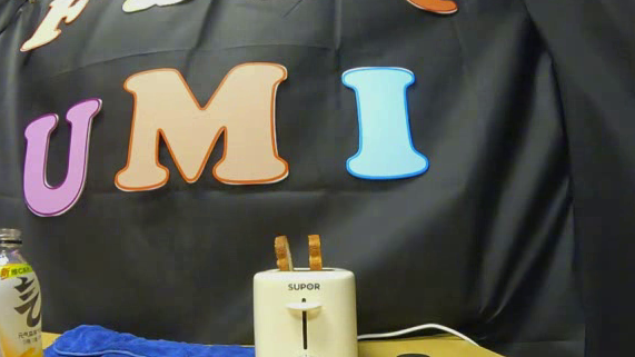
<question>Is the spot at (x=576, y=236) nearer to the camera than the white toaster @ (x=305, y=327), or the other way round?
[1] the white toaster @ (x=305, y=327)
[2] the spot at (x=576, y=236)</question>
<answer>1</answer>
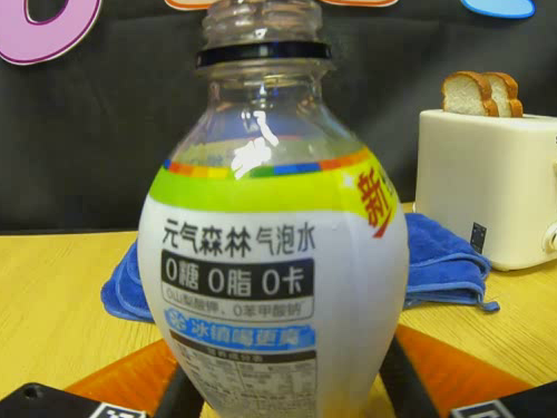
<question>Is the spot at (x=79, y=314) nearer to the camera than the bottle @ (x=274, y=246), or the other way round?
[1] the bottle @ (x=274, y=246)
[2] the spot at (x=79, y=314)</question>
<answer>1</answer>
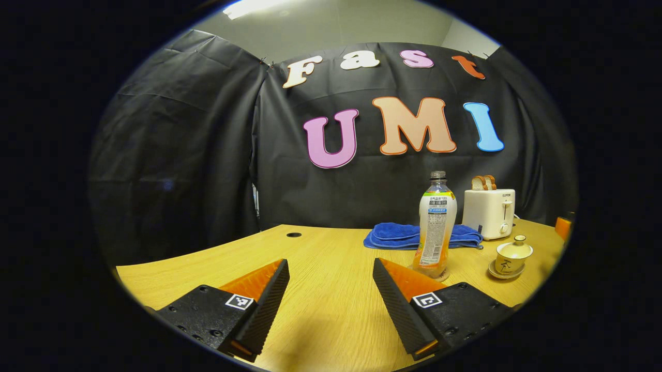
<question>Is the round coaster @ (x=442, y=277) nearer to the camera than the spot at (x=315, y=145), or the other way round?
[1] the round coaster @ (x=442, y=277)
[2] the spot at (x=315, y=145)</question>
<answer>1</answer>
